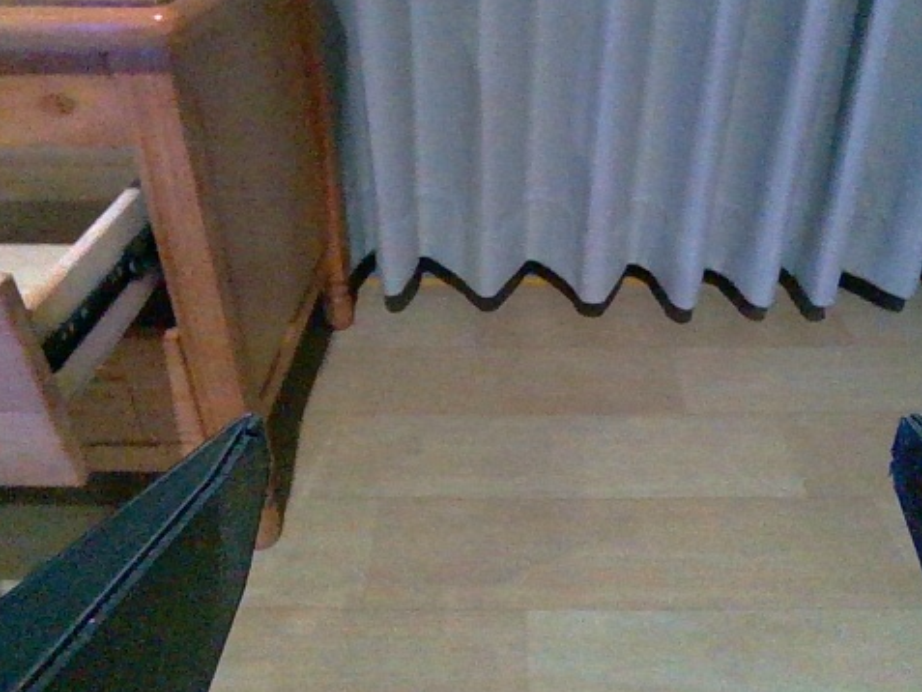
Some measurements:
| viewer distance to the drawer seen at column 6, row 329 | 0.395 m |
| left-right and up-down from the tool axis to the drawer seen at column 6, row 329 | left: 0.271 m / down: 0.154 m |
